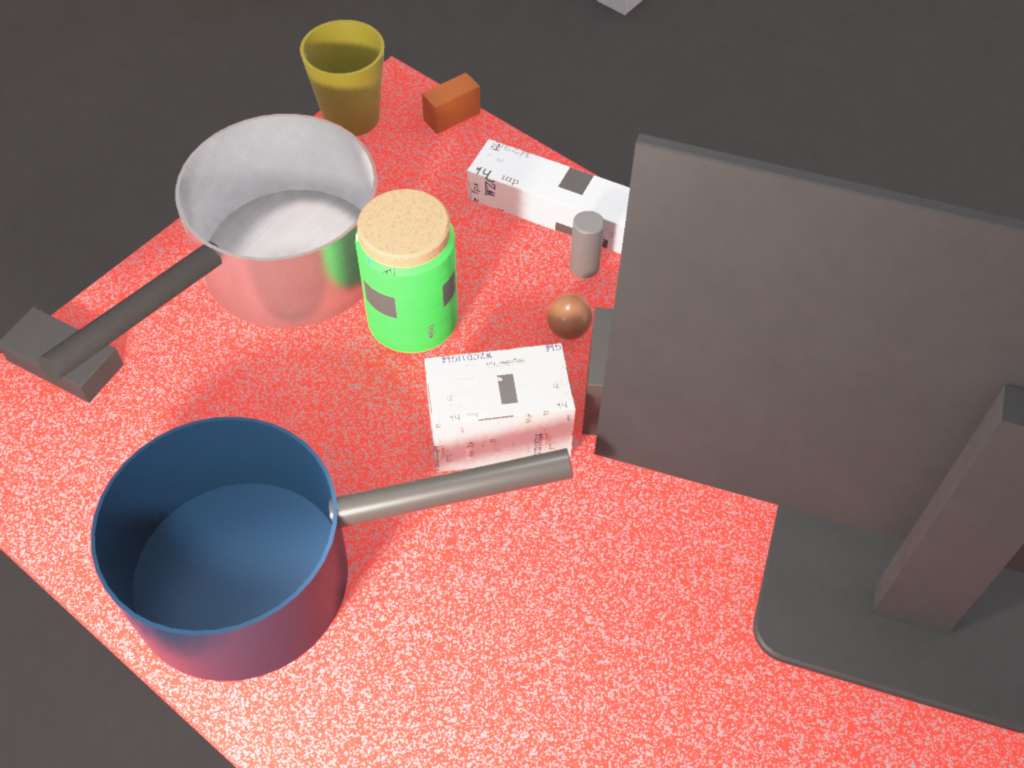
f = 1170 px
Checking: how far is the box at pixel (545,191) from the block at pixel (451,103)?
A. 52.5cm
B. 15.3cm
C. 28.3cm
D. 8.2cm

B

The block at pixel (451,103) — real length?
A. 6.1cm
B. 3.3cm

A

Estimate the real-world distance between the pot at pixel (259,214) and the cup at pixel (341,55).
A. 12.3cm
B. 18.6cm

B

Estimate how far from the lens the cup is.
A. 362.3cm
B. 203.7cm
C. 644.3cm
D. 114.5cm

D

